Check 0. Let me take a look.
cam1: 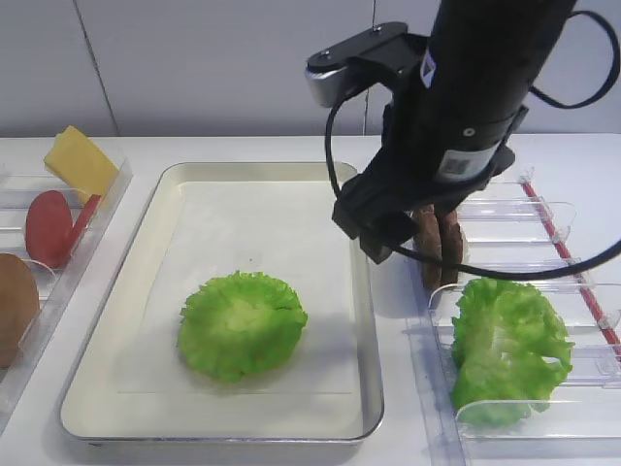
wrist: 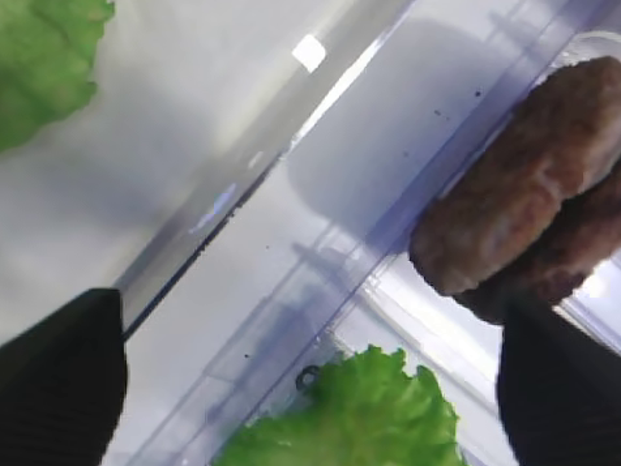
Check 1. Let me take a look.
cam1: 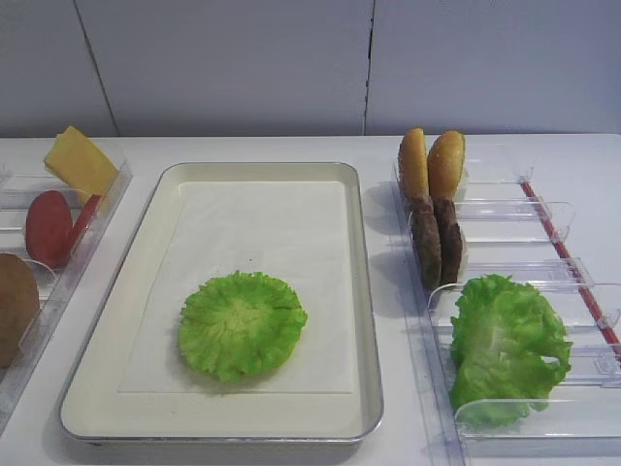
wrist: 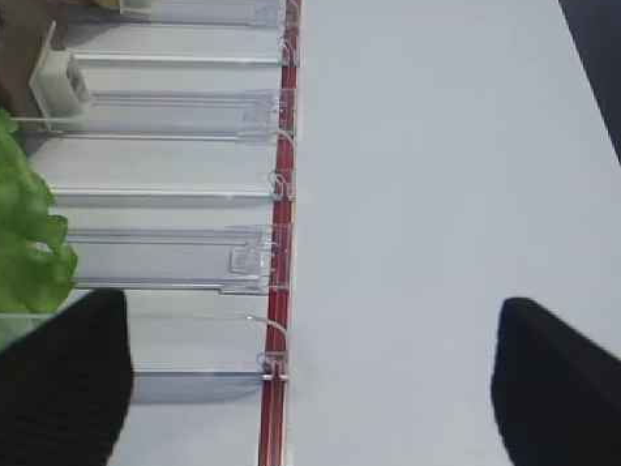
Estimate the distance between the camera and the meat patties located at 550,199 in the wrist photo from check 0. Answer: About 157mm from the camera.
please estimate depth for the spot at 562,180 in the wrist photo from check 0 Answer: 155mm.
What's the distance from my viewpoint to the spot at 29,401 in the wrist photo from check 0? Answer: I'd estimate 87mm.
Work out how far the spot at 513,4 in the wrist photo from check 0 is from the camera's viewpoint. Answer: Around 239mm.
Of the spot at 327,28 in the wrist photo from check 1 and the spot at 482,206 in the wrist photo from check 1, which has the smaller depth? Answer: Going with the spot at 482,206 in the wrist photo from check 1.
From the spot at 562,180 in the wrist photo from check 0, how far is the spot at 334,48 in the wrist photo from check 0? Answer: It comes to 110mm.
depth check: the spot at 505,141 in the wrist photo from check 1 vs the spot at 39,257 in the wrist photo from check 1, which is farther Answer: It would be the spot at 505,141 in the wrist photo from check 1.
